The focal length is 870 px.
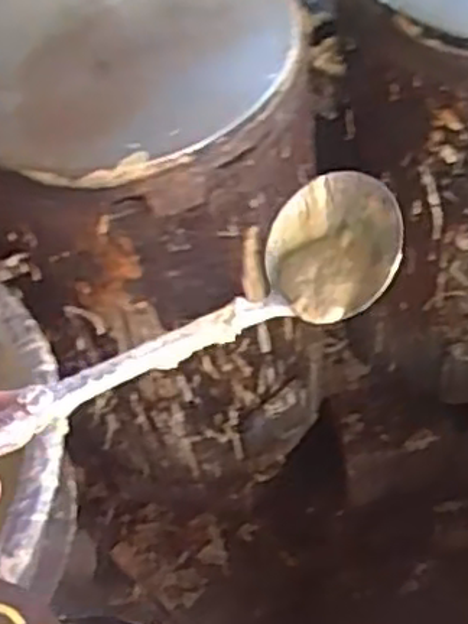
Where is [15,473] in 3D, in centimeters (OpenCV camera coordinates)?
(-18.6, 13.8, 74.9)

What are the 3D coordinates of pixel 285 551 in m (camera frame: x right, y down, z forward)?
(0.085, 0.403, 1.438)

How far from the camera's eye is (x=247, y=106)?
2.725 feet

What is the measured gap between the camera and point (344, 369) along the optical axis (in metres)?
1.388

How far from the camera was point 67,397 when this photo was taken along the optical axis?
0.469 m

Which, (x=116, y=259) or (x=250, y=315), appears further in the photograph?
(x=116, y=259)

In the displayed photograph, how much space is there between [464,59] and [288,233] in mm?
392

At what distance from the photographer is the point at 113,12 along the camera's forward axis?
3.070 ft

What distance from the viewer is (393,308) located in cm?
119.5

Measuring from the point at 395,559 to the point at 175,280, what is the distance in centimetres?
73.6

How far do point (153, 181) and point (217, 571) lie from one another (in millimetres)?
701

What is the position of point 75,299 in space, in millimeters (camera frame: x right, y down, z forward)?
(-164, -11, 941)

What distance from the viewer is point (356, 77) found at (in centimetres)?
100.5

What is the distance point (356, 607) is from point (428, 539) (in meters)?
0.172

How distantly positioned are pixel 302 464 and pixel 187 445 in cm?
43.5

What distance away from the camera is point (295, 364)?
1.151 m

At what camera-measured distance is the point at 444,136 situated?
3.105ft

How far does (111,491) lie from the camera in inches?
52.71

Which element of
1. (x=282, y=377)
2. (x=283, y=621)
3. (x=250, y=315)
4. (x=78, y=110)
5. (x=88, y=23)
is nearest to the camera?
(x=250, y=315)

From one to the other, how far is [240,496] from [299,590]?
0.259m

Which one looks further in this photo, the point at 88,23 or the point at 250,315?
the point at 88,23

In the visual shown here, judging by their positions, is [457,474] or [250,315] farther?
[457,474]

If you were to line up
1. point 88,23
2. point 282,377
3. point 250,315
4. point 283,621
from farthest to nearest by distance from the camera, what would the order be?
point 283,621, point 282,377, point 88,23, point 250,315
